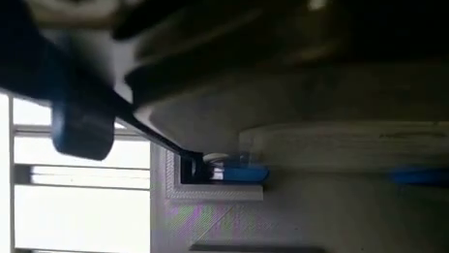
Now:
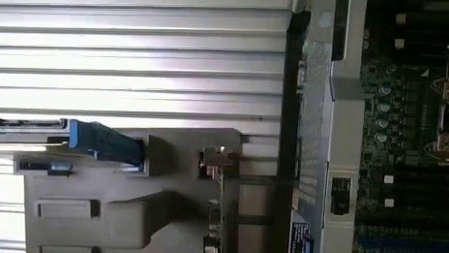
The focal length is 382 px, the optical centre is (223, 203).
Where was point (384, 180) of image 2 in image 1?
out of view
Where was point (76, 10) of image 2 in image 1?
out of view
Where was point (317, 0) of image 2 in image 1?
out of view
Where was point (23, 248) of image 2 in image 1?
out of view
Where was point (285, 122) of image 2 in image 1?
out of view
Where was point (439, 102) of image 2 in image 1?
out of view
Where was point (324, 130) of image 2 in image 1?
out of view
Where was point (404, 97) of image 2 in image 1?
out of view
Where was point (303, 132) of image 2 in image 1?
out of view
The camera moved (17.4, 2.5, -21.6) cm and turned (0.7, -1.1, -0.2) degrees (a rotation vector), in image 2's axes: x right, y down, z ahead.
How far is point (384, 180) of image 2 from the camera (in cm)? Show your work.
In image 1: out of view, so can't triangulate
Depth by eye ≈ 32.9 cm
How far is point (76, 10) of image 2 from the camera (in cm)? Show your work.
In image 1: out of view, so can't triangulate
Depth by eye ≈ 37.2 cm
